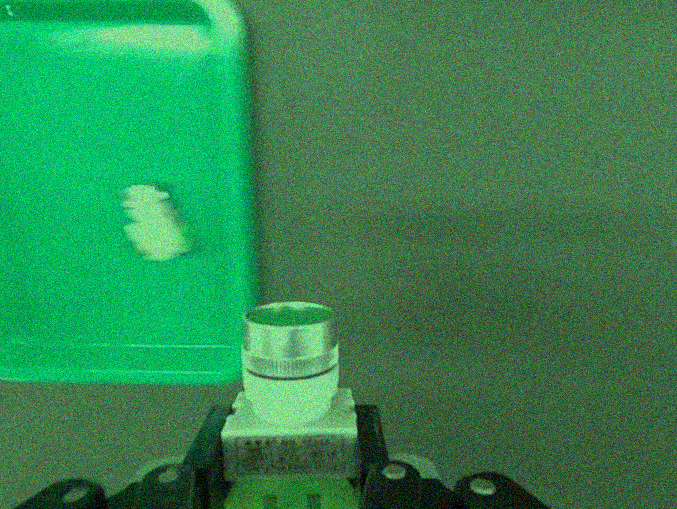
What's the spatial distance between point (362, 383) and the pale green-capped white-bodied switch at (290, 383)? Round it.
37 cm.
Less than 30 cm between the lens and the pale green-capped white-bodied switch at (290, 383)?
Yes.
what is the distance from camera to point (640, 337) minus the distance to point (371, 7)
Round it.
8 cm.
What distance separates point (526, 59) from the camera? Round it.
41 cm.
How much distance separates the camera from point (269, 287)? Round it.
46 cm.
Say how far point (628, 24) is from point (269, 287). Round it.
36 cm.
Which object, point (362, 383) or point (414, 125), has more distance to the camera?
Point (362, 383).
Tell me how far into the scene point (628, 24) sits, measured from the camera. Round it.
40 cm.
